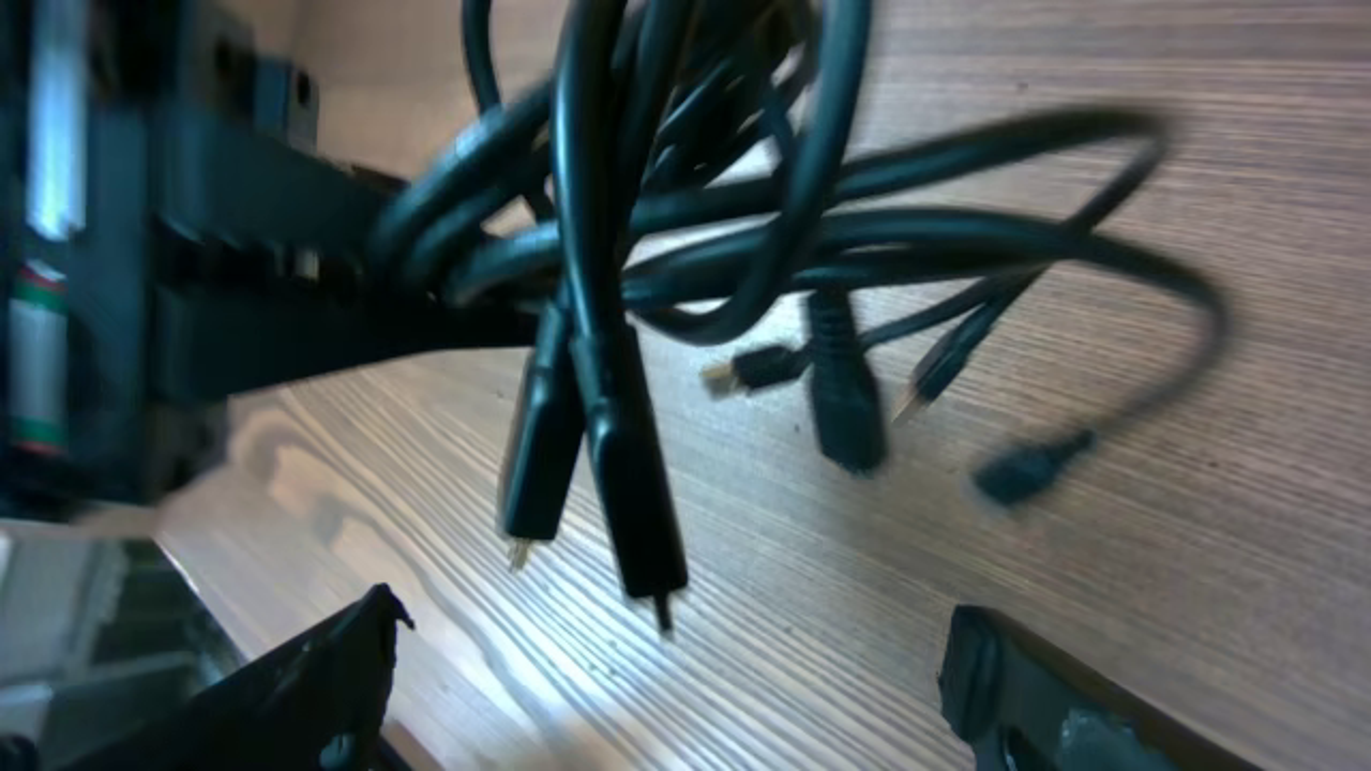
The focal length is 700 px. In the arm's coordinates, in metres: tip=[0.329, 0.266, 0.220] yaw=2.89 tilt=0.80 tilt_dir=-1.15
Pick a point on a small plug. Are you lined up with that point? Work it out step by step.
Small plug: at (1016, 478)
Spot straight below the gripper: (982, 550)
Error right in the picture ≈ 0.015 m
Error up in the picture ≈ 0.030 m
Picture right, in the arm's axes = (cos(yaw), sin(yaw)) = (cos(2.89), sin(2.89)) = (-0.969, 0.249)
Picture up, in the arm's axes = (-sin(yaw), cos(yaw)) = (-0.249, -0.969)
Move = error right × picture right + error up × picture up = 0.015 × (-0.969, 0.249) + 0.030 × (-0.249, -0.969) = (-0.022, -0.025) m
New position = tip + move = (0.329, 0.266) + (-0.022, -0.025) = (0.307, 0.241) m
Distance to move = √((-0.022)² + (-0.025)²) = 0.033 m
Lined up (within 0.02 m)? 0.033 ≥ 0.02, so no
